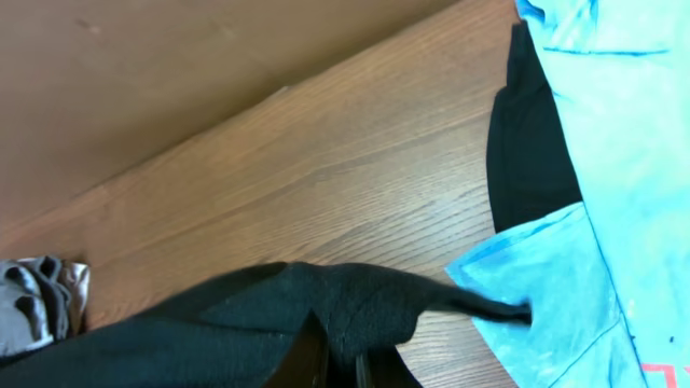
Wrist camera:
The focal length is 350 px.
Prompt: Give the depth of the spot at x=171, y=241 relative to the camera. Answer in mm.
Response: ~619 millimeters

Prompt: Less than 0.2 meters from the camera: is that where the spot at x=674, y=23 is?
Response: Nope

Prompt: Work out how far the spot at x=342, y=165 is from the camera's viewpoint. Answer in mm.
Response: ~519 millimeters

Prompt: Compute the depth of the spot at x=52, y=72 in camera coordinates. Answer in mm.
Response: ~427 millimeters

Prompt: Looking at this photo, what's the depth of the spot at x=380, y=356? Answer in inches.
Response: ~2.5 inches

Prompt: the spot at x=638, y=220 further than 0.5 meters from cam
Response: Nope

